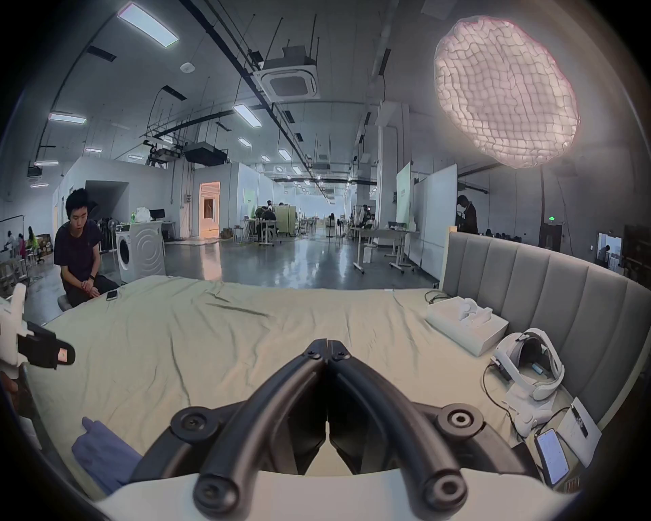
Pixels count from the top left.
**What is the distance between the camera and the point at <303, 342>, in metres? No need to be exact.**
Approximately 0.6 m.

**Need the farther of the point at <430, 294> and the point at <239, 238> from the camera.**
The point at <239, 238>.

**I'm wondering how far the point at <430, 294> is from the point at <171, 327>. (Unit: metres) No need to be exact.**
Approximately 1.2 m.

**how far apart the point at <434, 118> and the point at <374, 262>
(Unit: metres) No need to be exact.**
Approximately 6.1 m.

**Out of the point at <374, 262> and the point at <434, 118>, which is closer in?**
The point at <374, 262>.

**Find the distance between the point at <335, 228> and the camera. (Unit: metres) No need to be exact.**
Approximately 6.9 m.

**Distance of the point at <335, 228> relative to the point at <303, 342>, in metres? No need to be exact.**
Approximately 6.5 m.

